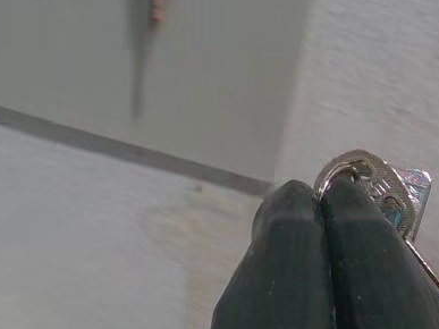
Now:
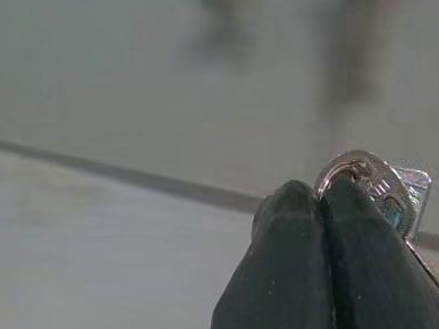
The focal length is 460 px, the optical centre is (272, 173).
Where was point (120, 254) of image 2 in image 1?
[55, 219]
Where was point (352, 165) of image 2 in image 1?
on the gripper
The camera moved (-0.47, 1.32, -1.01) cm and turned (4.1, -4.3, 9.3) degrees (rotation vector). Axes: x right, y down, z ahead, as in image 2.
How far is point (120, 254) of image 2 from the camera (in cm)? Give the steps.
In image 1: (55, 219)
Lens distortion: small
With the camera's turn undone = (55, 219) rotated by (-4.1, 4.3, -9.3) degrees = (106, 282)
Parallax in y = 282 - 254 = 28 px
Pixels from centre = 282 - 173 = 109 px
Depth = (focal length * move down - pixels from centre * move ahead) / parallax = (460 * 1.32 - 109 * (-1.01)) / 28 = (607.2 - (-110.09)) / 28 = 717.29 / 28 = 25.6 cm
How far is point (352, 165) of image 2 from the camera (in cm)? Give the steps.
In image 1: it moves with the camera, so can't triangulate
Depth: about 11.2 cm
